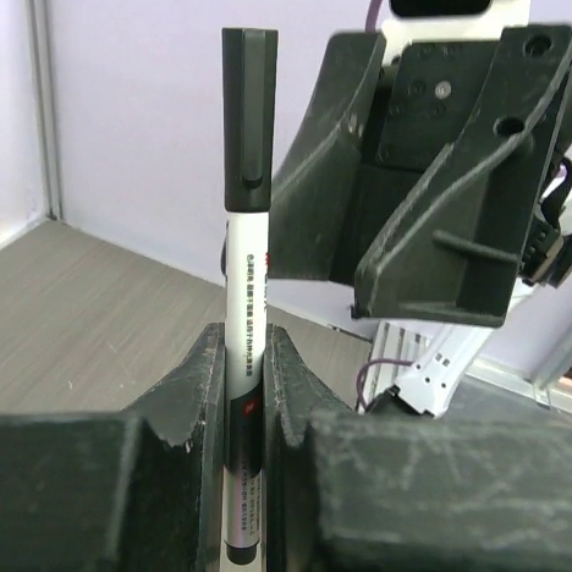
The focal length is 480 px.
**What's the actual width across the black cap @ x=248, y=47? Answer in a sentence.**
A grasp on the black cap @ x=248, y=47 requires a jaw opening of about 1.1 cm.

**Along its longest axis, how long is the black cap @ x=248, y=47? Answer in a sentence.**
From one end to the other, the black cap @ x=248, y=47 is roughly 3.9 cm.

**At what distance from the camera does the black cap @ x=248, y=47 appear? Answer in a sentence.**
The z-distance from the camera to the black cap @ x=248, y=47 is 10.1 cm.

